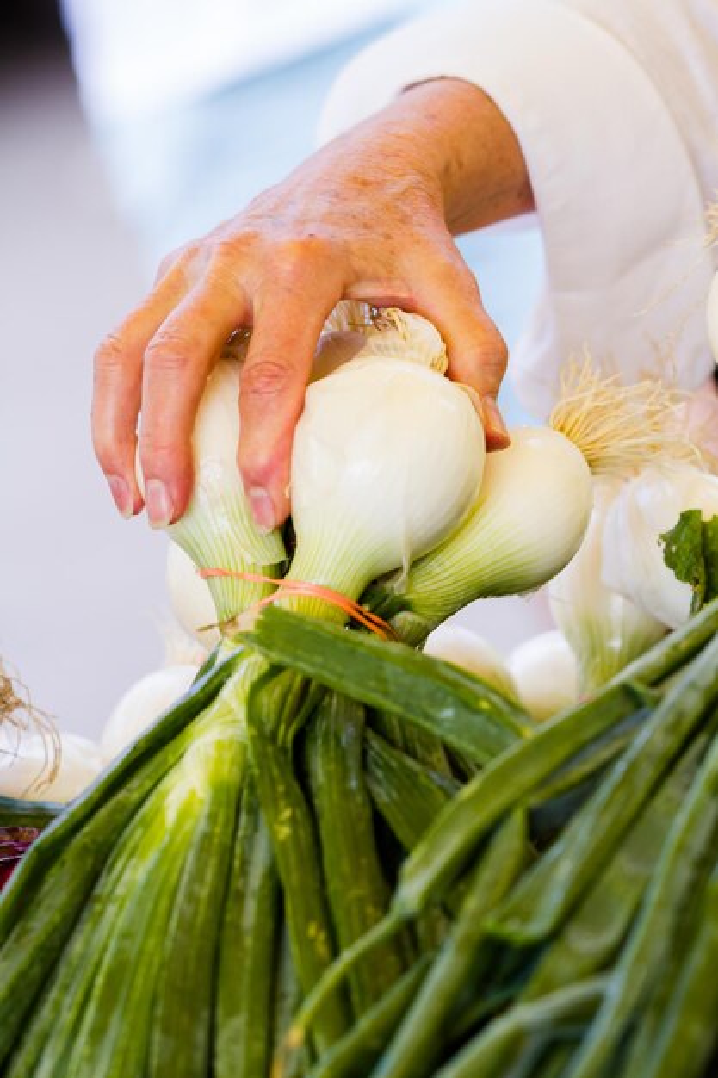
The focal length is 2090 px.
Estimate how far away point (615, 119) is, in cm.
100.5
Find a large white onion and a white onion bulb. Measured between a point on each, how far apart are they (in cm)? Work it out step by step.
Large white onion: pixel (224, 500), depth ≈ 67.6 cm
White onion bulb: pixel (379, 470), depth ≈ 65.3 cm
Difference in the image plane ≈ 5.1 cm
Depth difference = 67.6 − 65.3 = 2.3 cm
Total distance = √(difference in the image plane² + depth difference²) = √(5.1² + 2.3²) = 5.6 cm
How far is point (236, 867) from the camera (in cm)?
58.3
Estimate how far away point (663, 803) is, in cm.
52.5
